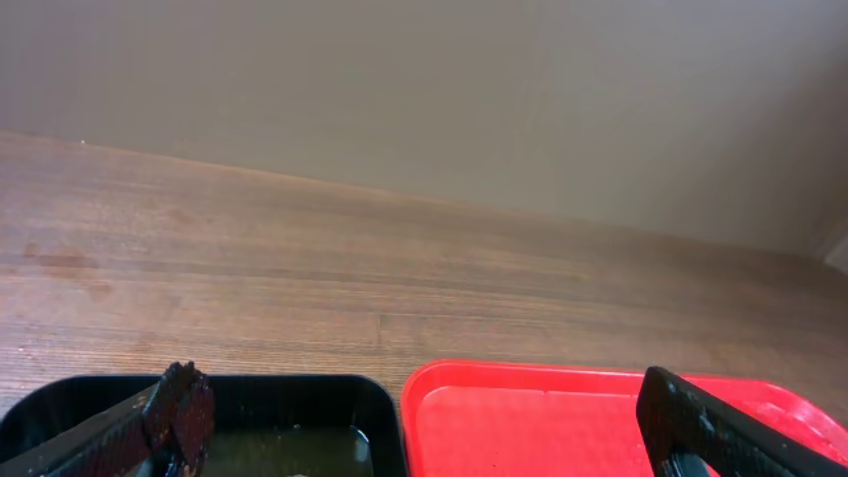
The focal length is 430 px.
- How much does the wrist need to advance for the fingertips to be even with the black tray at (286, 410)?
1: 12cm
2: 6cm
- 1
- For alignment with the black tray at (286, 410), what lateral step should the arm take?
1: left: 8cm
2: right: 8cm
- 1
